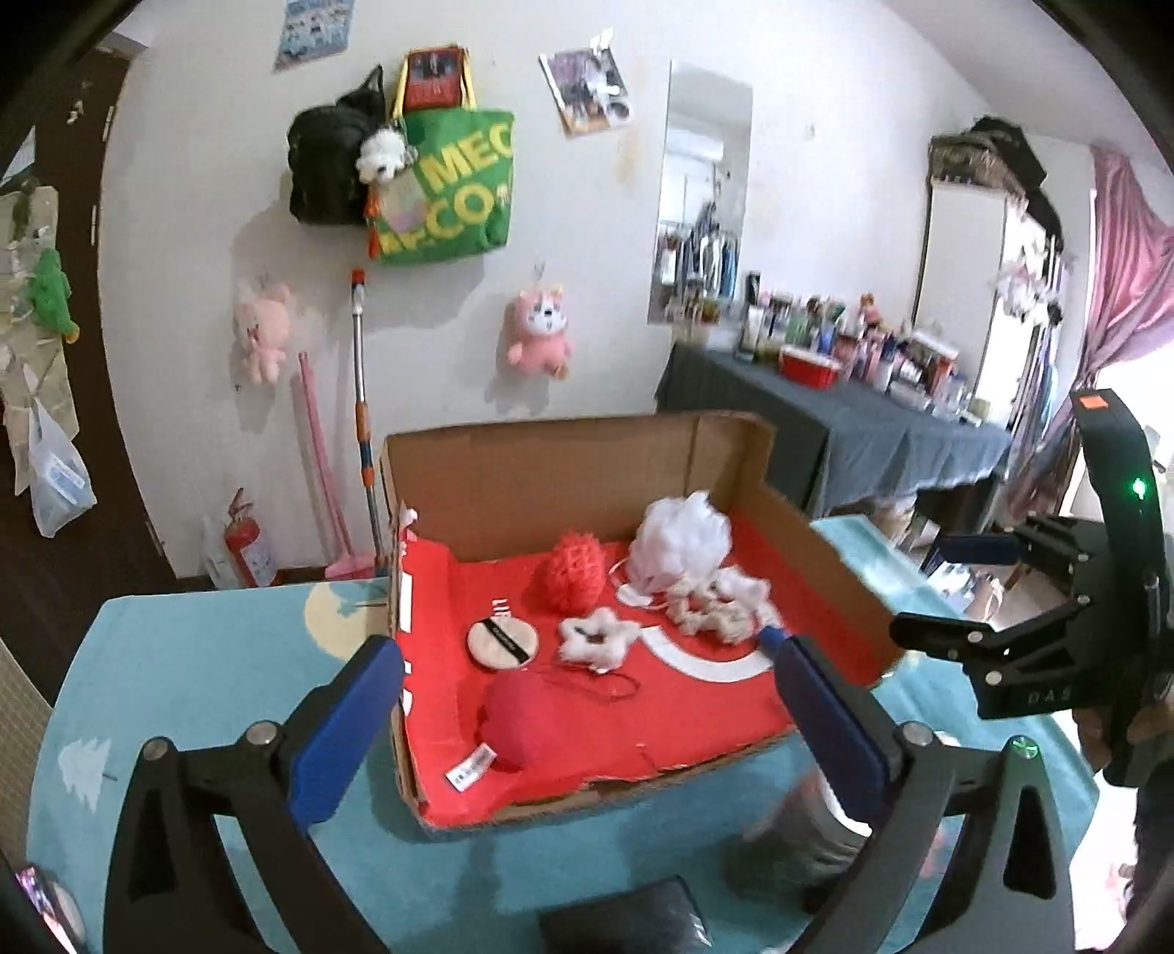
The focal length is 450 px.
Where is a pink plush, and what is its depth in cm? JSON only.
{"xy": [540, 346], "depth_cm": 111.4}
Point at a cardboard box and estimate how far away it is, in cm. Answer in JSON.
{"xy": [495, 492], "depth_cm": 39.1}
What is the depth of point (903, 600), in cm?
41.1
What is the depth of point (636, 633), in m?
0.335
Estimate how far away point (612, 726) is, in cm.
28.4
